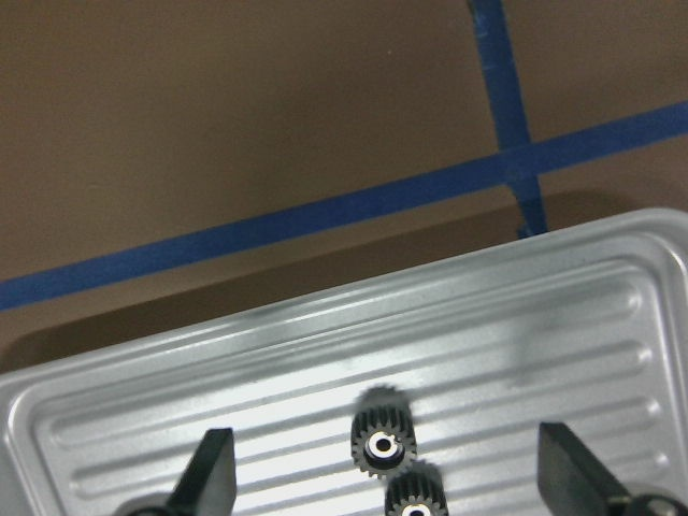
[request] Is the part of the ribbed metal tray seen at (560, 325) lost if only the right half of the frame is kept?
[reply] no
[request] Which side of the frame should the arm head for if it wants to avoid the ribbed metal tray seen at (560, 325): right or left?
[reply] left
